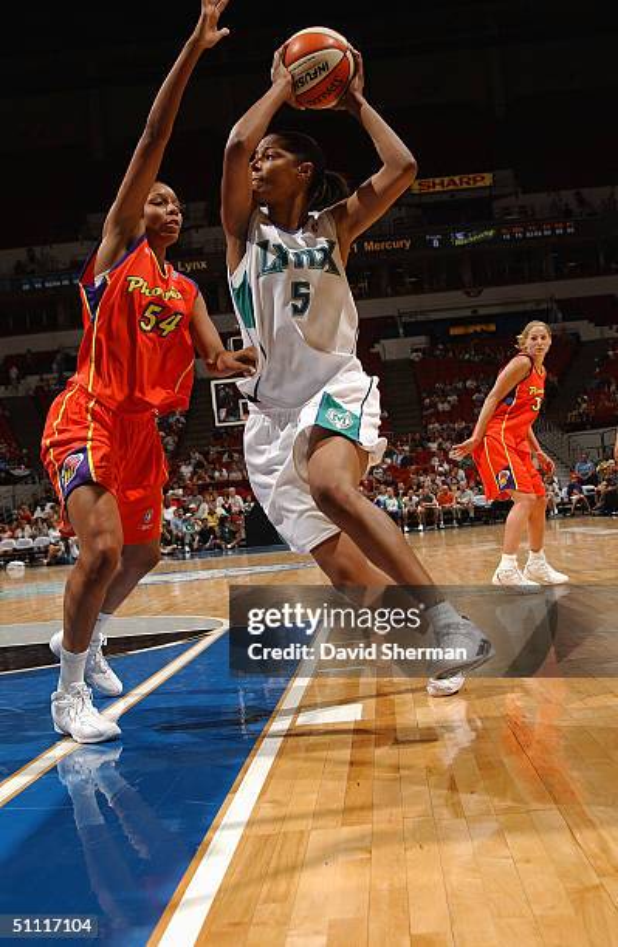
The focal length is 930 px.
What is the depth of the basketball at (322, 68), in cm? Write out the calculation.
Edge pixels: (317, 26), (317, 110)
Real span ≈ 32.0 cm
Apparent span = 110 - 26 = 84 px
Depth = focal length · real span / apparent span = 930 · 32.0 / 84 = 354.3 cm
